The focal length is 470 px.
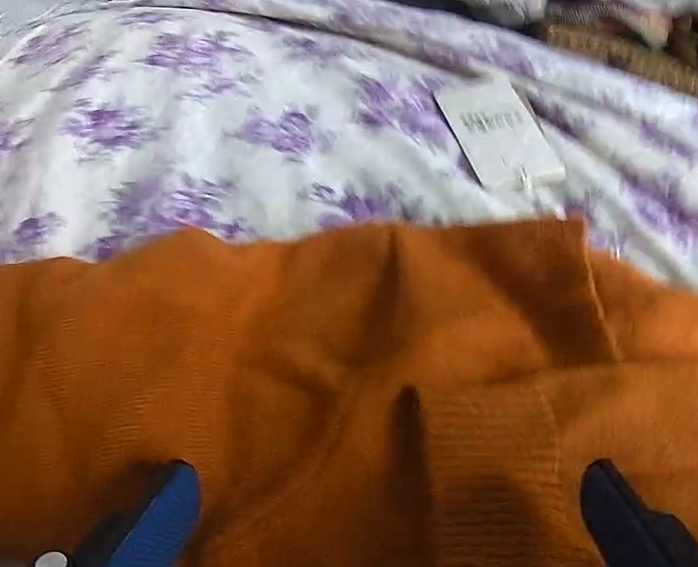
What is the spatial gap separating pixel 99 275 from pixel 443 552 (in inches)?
5.40

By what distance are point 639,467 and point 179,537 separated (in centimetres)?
12.9

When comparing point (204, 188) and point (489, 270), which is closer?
point (489, 270)

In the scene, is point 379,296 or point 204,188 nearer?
point 379,296

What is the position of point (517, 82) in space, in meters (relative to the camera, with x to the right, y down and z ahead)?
(0.102, -0.129, 0.265)

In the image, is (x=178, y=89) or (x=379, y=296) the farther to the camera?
(x=178, y=89)

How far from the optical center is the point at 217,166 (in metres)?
0.219

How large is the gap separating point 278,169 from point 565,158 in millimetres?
150

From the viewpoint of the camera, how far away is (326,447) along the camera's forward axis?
121 millimetres

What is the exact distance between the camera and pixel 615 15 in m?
0.392

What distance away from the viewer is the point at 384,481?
0.113 metres

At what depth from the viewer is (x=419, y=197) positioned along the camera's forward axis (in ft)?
0.709

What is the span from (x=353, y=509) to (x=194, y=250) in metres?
0.105

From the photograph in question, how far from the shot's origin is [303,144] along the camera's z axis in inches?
9.39

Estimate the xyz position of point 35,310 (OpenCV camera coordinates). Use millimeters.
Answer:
(-109, 6, 138)

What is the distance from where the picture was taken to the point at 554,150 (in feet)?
0.776

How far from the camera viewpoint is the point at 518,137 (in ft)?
0.790
